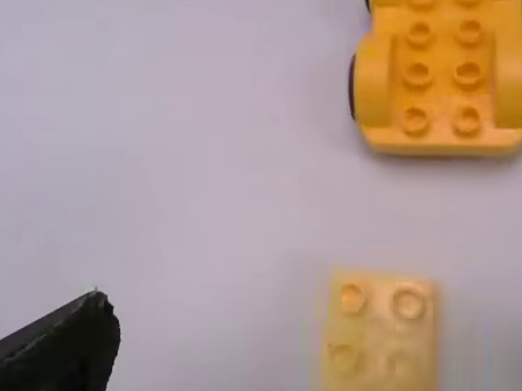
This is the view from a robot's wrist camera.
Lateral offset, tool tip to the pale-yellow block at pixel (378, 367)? right: 1.2 cm
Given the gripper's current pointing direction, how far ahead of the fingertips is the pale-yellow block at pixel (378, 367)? approx. 1.5 cm
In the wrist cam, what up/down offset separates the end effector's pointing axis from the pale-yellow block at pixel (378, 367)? down: 3.3 cm
